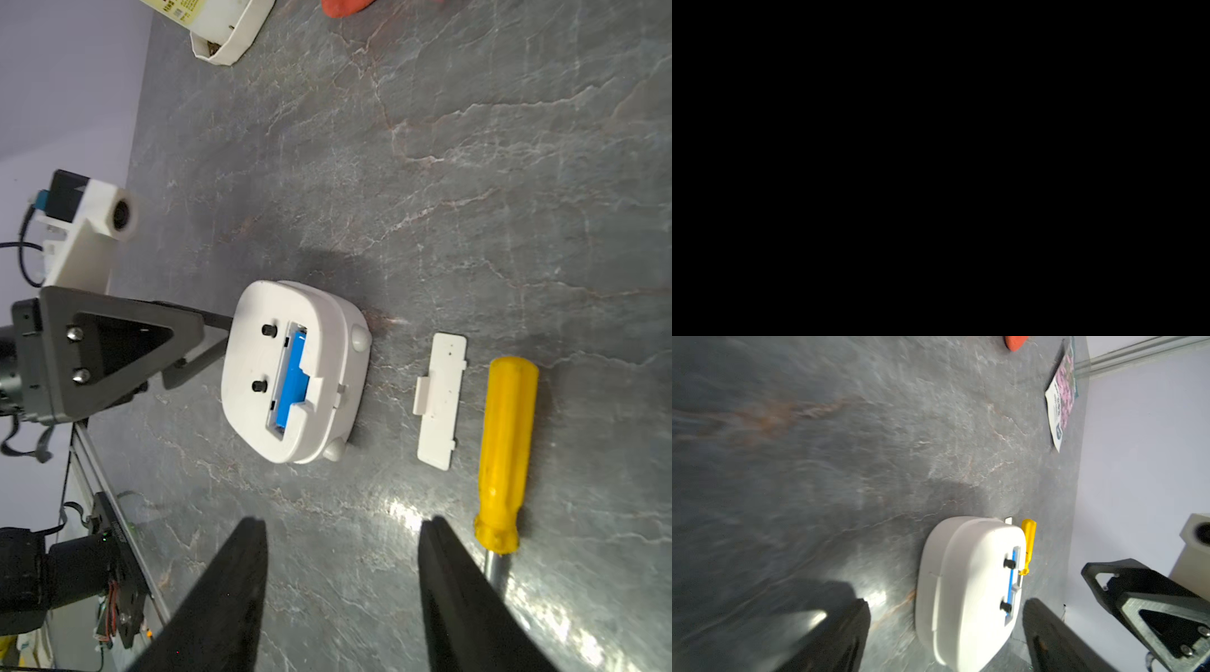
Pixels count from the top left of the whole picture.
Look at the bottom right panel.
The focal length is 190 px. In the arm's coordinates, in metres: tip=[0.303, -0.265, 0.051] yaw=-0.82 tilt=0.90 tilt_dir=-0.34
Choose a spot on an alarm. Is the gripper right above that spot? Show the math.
Alarm: pixel (969, 583)
Going straight down, the gripper lands at: (902, 584)
Gap right in the image ≈ 0.018 m
Gap up in the image ≈ 0.008 m
Image right, in the arm's axes = (cos(yaw), sin(yaw)) = (cos(-0.82), sin(-0.82)) = (0.682, -0.731)
Image up, in the arm's axes = (-sin(yaw), cos(yaw)) = (0.731, 0.682)
Move = gap right × image right + gap up × image up = 0.018 × (0.682, -0.731) + 0.008 × (0.731, 0.682) = (0.018, -0.008) m
Target = tip + move = (0.303, -0.265) + (0.018, -0.008) = (0.321, -0.273) m
Distance to move = √(0.018² + (-0.008)²) = 0.01970 m
Lined up (within 0.02 m)? 0.01970 < 0.02, so yes
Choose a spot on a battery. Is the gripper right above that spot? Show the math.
Battery: pixel (1010, 583)
Going straight down, the gripper lands at: (902, 584)
Gap right in the image ≈ 0.070 m
Gap up in the image ≈ -0.012 m
Image right, in the arm's axes = (cos(yaw), sin(yaw)) = (cos(-0.82), sin(-0.82)) = (0.682, -0.731)
Image up, in the arm's axes = (-sin(yaw), cos(yaw)) = (0.731, 0.682)
Move = gap right × image right + gap up × image up = 0.070 × (0.682, -0.731) + (-0.012) × (0.731, 0.682) = (0.039, -0.059) m
Target = tip + move = (0.303, -0.265) + (0.039, -0.059) = (0.342, -0.324) m
Distance to move = √(0.039² + (-0.059)²) = 0.071 m
Lined up (within 0.02 m)? 0.071 ≥ 0.02, so no
